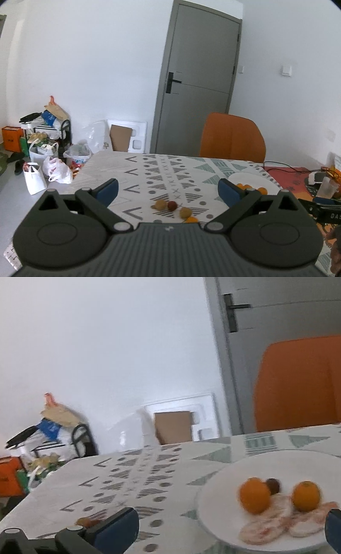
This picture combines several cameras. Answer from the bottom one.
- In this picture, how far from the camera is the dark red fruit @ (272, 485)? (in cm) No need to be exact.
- About 35 cm.
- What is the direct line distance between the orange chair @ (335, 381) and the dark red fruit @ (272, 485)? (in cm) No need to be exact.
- About 56 cm.
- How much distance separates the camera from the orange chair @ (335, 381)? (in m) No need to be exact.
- About 0.76 m.
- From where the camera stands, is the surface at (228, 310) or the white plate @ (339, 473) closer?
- The white plate @ (339, 473).
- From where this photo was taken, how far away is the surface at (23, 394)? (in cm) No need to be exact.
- About 222 cm.
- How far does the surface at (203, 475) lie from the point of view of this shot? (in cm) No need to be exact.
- About 47 cm.
